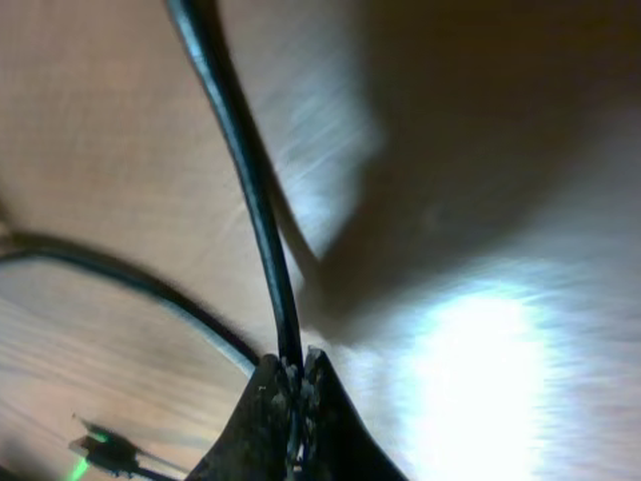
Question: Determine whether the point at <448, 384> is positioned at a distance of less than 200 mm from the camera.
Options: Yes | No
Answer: Yes

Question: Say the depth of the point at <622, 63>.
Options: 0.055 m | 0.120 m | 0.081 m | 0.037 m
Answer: 0.055 m

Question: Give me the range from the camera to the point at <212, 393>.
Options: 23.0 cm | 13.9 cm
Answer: 13.9 cm

